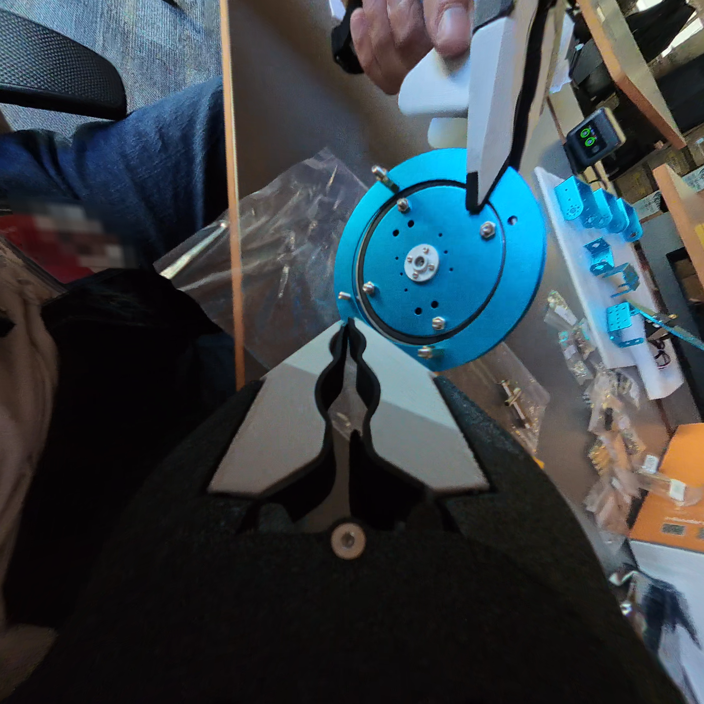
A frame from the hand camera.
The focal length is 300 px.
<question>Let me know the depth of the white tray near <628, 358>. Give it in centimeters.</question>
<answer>approximately 41.5 centimeters</answer>
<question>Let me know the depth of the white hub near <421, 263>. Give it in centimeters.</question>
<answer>approximately 15.9 centimeters</answer>
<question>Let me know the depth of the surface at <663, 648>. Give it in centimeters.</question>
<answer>approximately 24.3 centimeters</answer>
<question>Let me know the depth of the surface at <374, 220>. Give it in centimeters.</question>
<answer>approximately 17.2 centimeters</answer>
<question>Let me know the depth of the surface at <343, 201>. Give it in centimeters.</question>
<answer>approximately 23.6 centimeters</answer>
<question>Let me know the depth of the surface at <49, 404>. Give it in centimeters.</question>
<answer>approximately 20.1 centimeters</answer>
